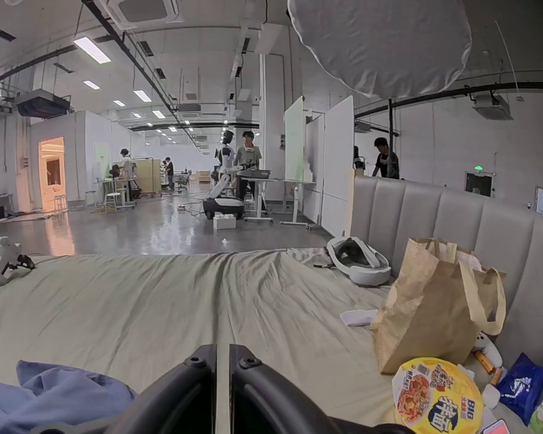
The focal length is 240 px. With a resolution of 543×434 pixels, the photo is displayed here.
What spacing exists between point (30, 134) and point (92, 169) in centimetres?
265.4

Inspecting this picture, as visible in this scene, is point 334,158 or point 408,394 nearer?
point 408,394

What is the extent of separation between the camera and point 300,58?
5.655 m

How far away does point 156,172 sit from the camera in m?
6.095

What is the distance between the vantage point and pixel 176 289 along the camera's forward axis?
2.013 ft

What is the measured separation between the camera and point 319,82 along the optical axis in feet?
21.251

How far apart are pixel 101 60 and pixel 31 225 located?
154.85 inches

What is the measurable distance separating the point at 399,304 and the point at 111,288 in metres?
0.736

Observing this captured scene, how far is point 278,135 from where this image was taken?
5.784 metres

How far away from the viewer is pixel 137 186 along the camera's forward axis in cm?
582.1

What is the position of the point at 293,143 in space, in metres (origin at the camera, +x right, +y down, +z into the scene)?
(0.415, -1.324, 4.156)

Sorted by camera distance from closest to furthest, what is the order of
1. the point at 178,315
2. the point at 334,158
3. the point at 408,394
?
1. the point at 408,394
2. the point at 178,315
3. the point at 334,158

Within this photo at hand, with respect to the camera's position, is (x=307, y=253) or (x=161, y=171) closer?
(x=307, y=253)

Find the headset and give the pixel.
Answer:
(357, 264)

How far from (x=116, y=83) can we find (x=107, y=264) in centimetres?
745.5

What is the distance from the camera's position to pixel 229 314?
20.74 inches

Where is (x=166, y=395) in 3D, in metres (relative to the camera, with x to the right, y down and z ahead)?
(-0.031, 0.057, 0.055)

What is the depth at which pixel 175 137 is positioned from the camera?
6.481m
